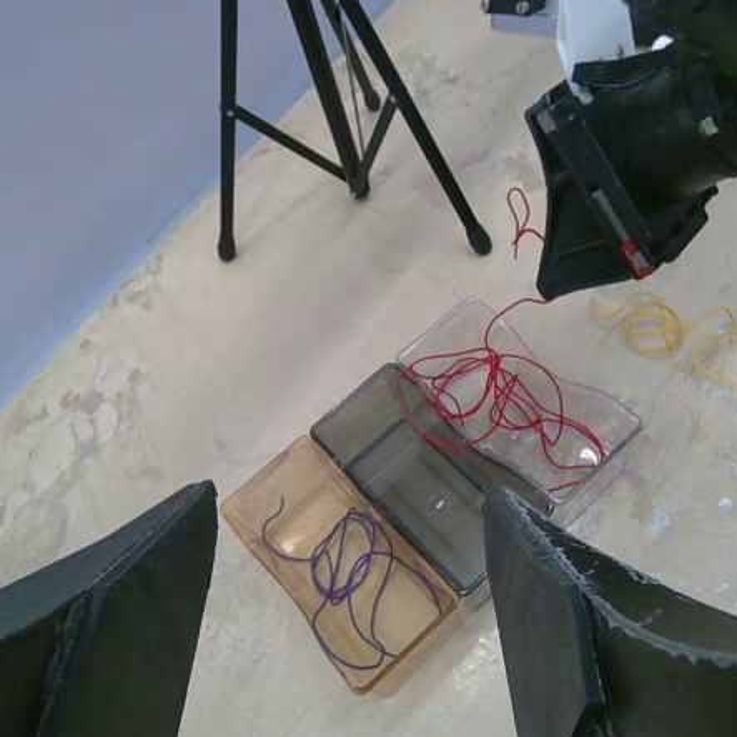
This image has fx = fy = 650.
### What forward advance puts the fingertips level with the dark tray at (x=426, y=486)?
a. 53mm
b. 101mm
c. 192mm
c.

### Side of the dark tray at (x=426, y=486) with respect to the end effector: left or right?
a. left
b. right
b.

